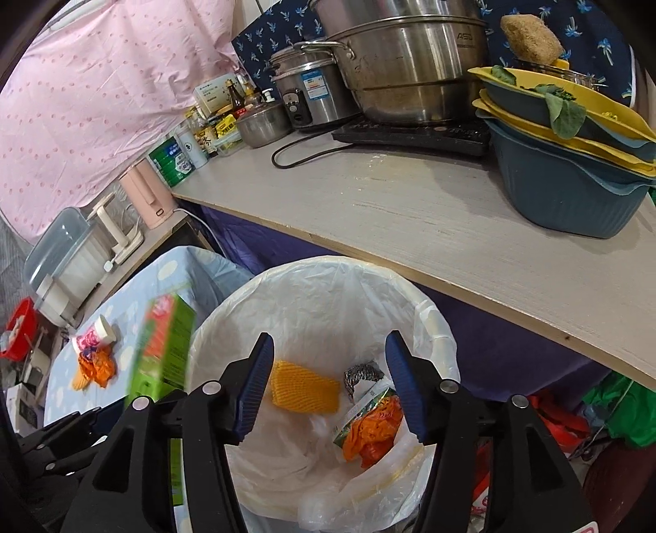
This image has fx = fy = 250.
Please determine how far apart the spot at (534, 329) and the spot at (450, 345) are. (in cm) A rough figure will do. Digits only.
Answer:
7
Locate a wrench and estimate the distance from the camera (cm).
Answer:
Not in view.
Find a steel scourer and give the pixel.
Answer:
(361, 375)
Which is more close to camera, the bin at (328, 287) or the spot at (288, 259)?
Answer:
bin at (328, 287)
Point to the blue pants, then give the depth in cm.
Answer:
Not in this picture.
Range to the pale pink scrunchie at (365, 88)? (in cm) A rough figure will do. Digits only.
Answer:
Pale pink scrunchie not found.
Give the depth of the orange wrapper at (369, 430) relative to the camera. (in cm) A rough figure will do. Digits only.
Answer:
26
